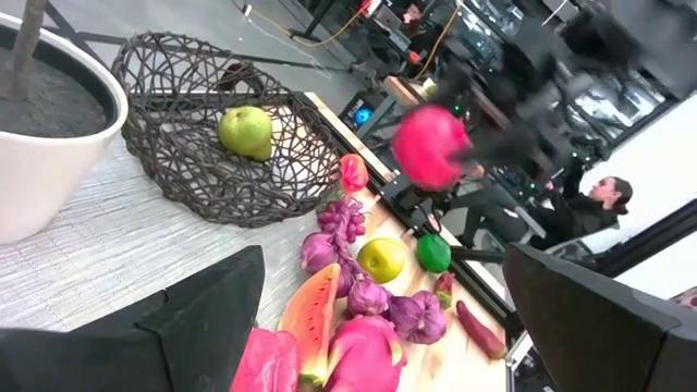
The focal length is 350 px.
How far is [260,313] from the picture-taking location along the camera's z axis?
0.396 meters

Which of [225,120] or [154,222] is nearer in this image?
[154,222]

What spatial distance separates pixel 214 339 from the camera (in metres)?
0.076

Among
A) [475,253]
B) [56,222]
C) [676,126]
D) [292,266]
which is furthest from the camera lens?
[676,126]

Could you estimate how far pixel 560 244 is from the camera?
2285 millimetres

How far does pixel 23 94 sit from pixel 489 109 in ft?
1.309

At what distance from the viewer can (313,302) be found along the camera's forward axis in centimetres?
39.4

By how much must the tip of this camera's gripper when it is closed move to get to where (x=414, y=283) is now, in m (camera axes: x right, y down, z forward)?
(0.108, 0.139, 0.555)

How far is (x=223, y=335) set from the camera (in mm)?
81

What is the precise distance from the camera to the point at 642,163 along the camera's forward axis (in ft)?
13.450

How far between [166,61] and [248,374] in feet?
1.420

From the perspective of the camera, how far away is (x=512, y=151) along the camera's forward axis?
0.347 metres

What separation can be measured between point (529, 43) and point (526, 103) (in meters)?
0.059

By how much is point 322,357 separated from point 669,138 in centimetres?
517.9

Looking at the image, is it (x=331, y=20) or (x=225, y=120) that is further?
(x=331, y=20)

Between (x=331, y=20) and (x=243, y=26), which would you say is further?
(x=331, y=20)

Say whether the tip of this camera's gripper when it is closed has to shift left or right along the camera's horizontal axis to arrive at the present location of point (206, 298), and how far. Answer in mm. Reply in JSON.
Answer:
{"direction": "left", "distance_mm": 40}

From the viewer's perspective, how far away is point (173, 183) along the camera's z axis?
0.381 metres

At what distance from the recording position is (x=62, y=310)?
275mm

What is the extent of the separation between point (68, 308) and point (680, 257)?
3548 mm

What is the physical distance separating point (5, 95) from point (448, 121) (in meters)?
0.355

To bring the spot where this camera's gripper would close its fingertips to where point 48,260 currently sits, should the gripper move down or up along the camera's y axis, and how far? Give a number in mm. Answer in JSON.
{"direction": "down", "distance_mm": 32}

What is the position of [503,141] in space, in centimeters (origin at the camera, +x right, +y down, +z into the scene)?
(15.0, -5.8, 34.7)

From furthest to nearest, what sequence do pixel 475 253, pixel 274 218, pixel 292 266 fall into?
1. pixel 475 253
2. pixel 292 266
3. pixel 274 218

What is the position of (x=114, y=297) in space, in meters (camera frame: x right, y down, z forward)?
(-0.208, 0.086, 0.306)

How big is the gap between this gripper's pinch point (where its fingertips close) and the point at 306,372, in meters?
0.256

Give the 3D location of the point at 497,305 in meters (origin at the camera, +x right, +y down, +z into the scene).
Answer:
(0.335, 0.244, 0.809)
